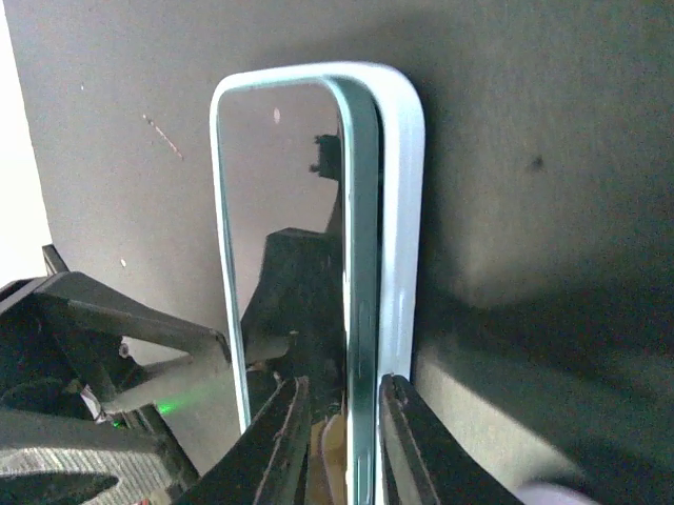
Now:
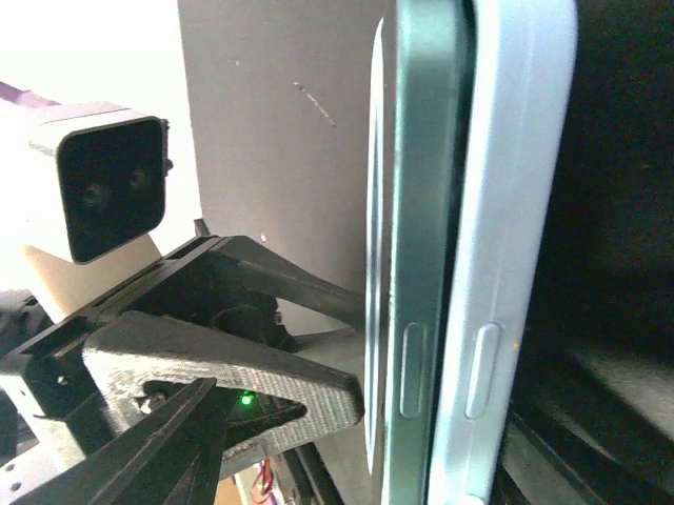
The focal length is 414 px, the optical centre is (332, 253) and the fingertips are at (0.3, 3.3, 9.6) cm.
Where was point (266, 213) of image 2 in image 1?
[123, 237]
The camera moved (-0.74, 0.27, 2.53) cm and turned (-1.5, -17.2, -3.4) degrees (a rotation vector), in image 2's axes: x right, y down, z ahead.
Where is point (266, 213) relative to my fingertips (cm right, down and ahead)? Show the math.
In image 1: (123, 237)
Lens distortion: small
Without the rotation = (123, 237) rotated by (1.5, 17.2, 3.4) degrees = (263, 220)
Parallax in y = 220 − 213 = 7 px, too small to triangulate
Estimated depth ≈ 26.9 cm
Right of the camera = (x − centre x) × depth / focal length = (266 − 332) × 26.9 / 414 = -4.3 cm
Down from the camera = (y − centre y) × depth / focal length = (213 − 253) × 26.9 / 414 = -2.6 cm
From the fingertips = (right, down, depth) − fingertips = (-4.3, -2.6, 26.9) − (0.3, 3.3, 9.6) = (-4.6, -5.9, 17.3) cm
Between the fingers? no
